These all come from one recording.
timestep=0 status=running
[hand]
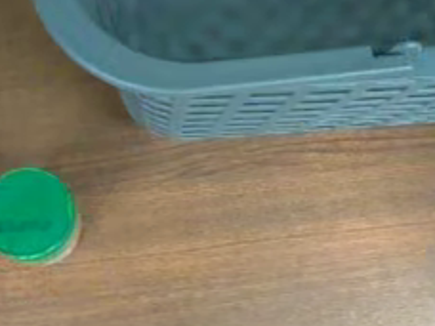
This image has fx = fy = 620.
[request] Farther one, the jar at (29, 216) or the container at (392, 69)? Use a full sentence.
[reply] Ranking the jar at (29, 216) and the container at (392, 69) by depth, the farther comes out as the jar.
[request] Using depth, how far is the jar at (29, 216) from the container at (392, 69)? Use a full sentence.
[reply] A string stretched from the jar at (29, 216) to the container at (392, 69) would measure 10.9 inches.
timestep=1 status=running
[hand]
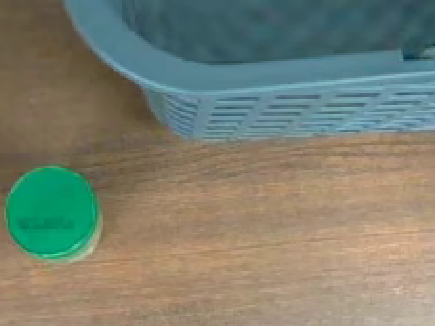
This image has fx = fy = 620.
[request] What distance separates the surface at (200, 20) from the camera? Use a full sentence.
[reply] In this image, the depth of the surface at (200, 20) is roughly 21.6 inches.
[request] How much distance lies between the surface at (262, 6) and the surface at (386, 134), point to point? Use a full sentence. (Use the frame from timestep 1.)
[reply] In the real scene, the surface at (262, 6) and the surface at (386, 134) are separated by 6.4 inches, point to point.
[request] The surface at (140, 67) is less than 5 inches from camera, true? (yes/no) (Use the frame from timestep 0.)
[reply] No.
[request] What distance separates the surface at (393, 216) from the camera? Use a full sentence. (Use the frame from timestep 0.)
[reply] Measured from the camera, the surface at (393, 216) is 22.2 inches away.
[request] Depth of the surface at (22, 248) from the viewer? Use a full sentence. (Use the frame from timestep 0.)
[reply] The photo places the surface at (22, 248) at a depth of 17.1 inches.
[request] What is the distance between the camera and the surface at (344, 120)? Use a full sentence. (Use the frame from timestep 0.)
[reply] The camera is separated from the surface at (344, 120) by 19.5 inches.
